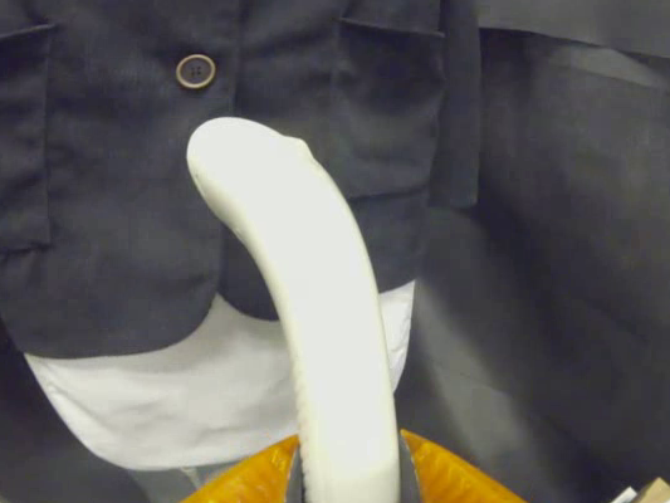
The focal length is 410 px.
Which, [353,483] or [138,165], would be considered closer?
[353,483]

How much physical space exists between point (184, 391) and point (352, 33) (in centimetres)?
22.3

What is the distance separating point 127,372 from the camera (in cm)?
17.7

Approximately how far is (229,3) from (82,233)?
0.12 m

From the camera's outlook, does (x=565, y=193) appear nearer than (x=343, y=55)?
No

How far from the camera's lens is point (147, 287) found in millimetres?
164

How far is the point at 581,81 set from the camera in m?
0.32

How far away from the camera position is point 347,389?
104 millimetres

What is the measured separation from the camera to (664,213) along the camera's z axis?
0.29 m

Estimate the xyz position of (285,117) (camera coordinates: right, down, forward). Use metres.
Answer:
(-0.022, -0.067, 0.168)

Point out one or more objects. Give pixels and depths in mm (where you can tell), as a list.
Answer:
- dark jacket [186, 106]: 148 mm
- garment steamer [323, 346]: 109 mm
- white shirt [175, 400]

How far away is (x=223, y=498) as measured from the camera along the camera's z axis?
8.4cm

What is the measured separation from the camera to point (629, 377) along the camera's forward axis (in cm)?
33.5

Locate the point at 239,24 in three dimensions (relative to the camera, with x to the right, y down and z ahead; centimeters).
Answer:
(-4.1, -11.0, 14.1)

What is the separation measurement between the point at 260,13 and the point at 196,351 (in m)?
0.18

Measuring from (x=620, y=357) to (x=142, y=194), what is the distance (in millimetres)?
460

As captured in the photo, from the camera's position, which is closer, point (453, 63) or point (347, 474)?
point (347, 474)

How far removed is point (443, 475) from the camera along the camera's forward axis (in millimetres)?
95
